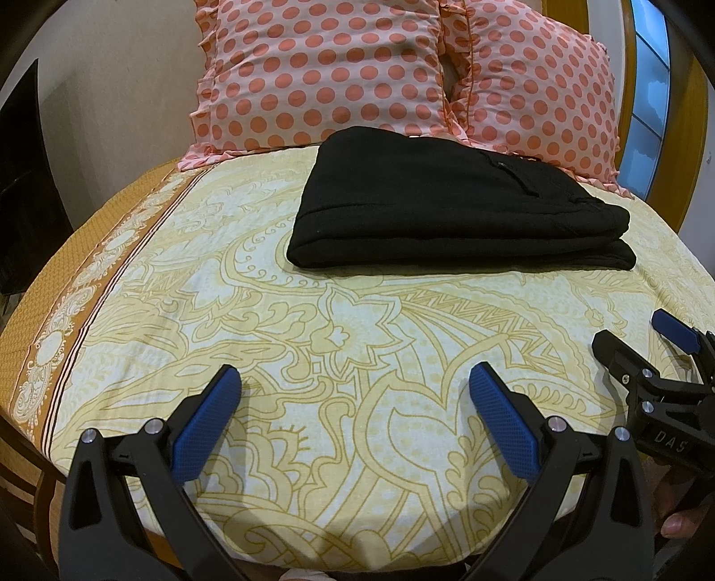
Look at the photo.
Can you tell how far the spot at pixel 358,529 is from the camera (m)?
0.071 meters
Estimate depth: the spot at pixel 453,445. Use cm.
9.3 centimeters
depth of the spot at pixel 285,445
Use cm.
9.5 centimeters
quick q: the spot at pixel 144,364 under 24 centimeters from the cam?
Yes
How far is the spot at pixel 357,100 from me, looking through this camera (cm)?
35.0 centimeters
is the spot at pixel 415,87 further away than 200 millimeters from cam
Yes
